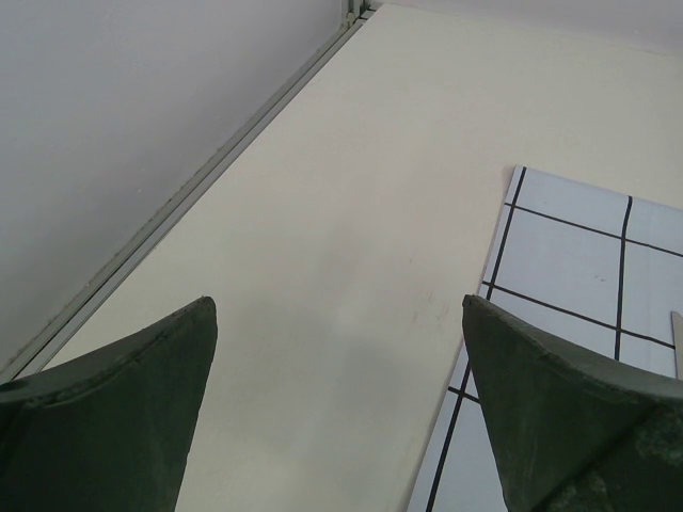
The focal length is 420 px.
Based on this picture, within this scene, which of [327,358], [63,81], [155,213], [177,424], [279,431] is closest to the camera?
[177,424]

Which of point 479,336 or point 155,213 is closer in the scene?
point 479,336

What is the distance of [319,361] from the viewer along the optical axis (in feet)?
0.849

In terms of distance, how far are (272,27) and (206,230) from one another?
0.275 m

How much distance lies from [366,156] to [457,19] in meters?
0.299

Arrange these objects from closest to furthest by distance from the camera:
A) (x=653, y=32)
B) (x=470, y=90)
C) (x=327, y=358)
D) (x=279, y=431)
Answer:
1. (x=279, y=431)
2. (x=327, y=358)
3. (x=470, y=90)
4. (x=653, y=32)

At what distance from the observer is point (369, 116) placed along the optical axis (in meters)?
0.409

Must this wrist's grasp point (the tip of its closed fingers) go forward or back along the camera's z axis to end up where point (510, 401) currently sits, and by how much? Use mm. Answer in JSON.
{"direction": "back", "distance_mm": 41}

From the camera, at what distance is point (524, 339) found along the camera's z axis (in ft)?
0.332

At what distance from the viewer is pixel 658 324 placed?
0.883 feet

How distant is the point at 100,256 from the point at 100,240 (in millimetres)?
14

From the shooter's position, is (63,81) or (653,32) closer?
(63,81)

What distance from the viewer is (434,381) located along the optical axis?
250 mm

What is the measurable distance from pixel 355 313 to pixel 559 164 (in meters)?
0.234

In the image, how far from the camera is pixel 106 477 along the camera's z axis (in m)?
0.081

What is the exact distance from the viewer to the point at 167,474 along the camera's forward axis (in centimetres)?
10.8

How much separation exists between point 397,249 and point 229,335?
0.439 ft

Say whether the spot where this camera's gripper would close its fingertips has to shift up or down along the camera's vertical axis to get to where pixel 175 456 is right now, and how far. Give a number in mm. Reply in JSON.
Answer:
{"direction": "down", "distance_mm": 36}

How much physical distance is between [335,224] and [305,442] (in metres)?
0.161

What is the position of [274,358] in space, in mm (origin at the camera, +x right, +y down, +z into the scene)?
(-44, 64, 260)

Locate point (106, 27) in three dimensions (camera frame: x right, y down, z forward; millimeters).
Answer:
(-171, -164, 293)

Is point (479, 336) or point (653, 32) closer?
point (479, 336)

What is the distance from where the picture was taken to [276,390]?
0.248m

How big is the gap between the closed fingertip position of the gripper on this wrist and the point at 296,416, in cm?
11.9

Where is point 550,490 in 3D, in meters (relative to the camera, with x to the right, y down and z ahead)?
(0.044, 0.050, 0.088)

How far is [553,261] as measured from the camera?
301 millimetres

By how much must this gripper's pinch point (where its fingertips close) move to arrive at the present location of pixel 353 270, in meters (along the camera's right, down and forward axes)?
(0.009, -0.009, 0.150)
